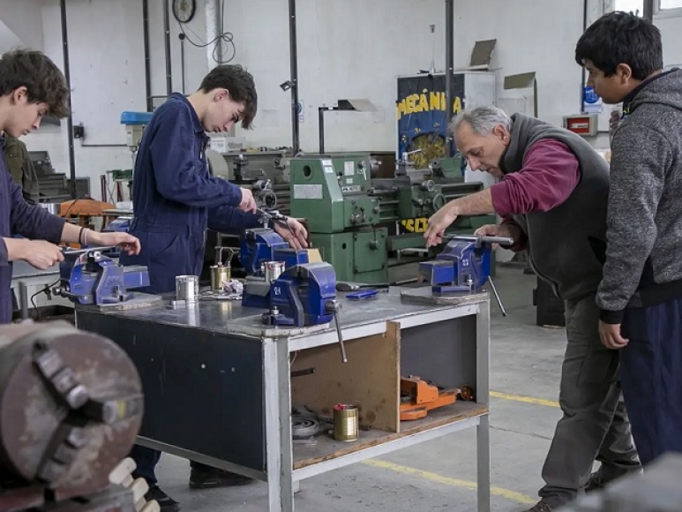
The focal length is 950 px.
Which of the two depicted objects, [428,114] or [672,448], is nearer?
[672,448]

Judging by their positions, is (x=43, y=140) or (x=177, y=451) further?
(x=43, y=140)

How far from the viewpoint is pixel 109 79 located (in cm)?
1013

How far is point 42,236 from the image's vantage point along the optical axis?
243cm

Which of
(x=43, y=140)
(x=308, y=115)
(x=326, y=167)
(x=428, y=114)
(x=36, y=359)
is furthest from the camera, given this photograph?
(x=43, y=140)

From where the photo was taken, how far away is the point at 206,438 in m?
2.22

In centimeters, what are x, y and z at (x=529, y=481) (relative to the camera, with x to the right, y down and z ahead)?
(59, 71, 305)

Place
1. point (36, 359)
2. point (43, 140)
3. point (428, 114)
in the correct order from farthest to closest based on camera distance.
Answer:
1. point (43, 140)
2. point (428, 114)
3. point (36, 359)

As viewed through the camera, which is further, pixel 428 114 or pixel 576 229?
pixel 428 114

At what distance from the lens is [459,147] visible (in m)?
2.58

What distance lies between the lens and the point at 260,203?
4948mm

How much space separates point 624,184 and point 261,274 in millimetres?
1010

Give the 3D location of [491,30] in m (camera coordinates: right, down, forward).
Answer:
(1.18, -1.77, 7.58)

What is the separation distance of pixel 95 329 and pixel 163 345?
0.79 ft

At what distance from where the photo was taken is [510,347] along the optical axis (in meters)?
5.02

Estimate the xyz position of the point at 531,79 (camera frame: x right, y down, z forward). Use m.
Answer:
(1.43, -1.34, 7.32)

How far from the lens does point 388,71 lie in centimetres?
815

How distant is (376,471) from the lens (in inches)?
125

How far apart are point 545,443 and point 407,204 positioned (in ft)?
8.17

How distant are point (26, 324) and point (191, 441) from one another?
4.86ft

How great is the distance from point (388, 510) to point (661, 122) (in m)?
1.38

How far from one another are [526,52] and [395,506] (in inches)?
206

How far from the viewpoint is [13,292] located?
368cm
